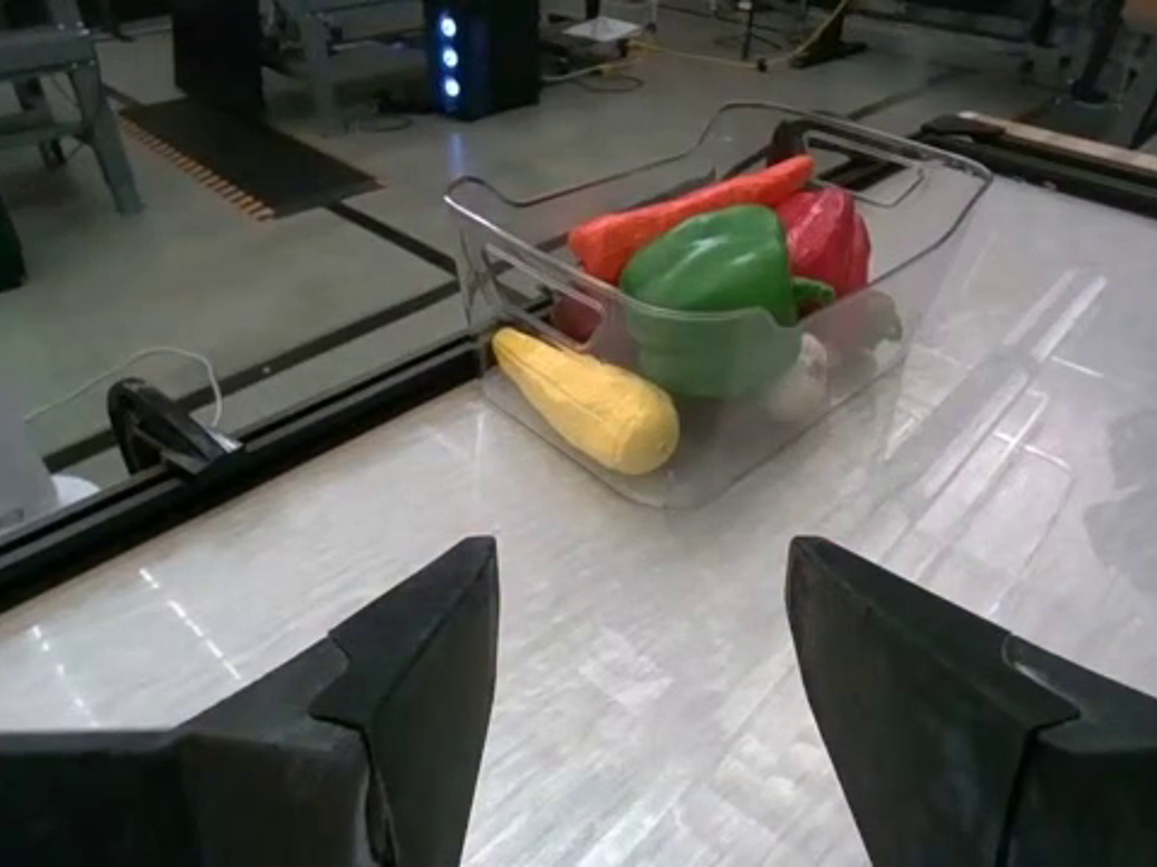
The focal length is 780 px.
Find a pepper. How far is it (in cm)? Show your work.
Pixel: (712, 268)
Opposite edges: (639, 363), (786, 258)
Apparent size = sqrt((786 - 639)**2 + (363 - 258)**2) = 181 px
Real size ~ 7.5 cm
Depth = focal length * real size / apparent size = 780 * 7.5 / 181 = 32.3 cm
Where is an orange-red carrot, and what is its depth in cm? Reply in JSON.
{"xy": [615, 237], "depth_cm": 40.7}
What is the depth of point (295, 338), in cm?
193.3
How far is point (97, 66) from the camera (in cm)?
225.7
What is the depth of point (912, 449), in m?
0.40
